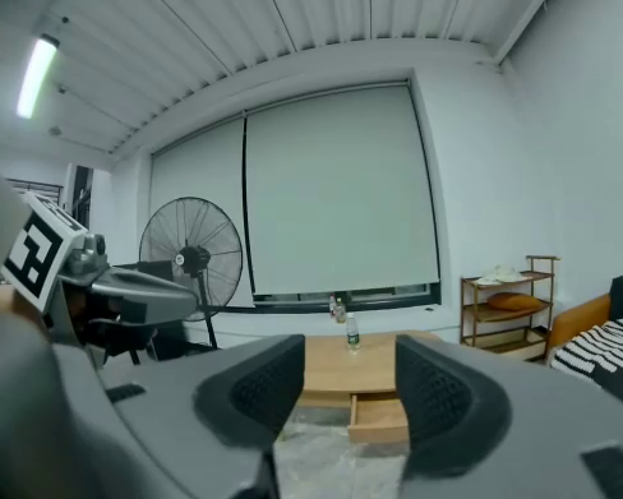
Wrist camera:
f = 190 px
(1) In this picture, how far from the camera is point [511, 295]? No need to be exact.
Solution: 0.9 meters
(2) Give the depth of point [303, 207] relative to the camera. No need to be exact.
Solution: 1.8 meters
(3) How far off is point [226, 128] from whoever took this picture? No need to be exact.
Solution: 2.0 meters
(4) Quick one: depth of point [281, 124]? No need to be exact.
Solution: 1.8 meters
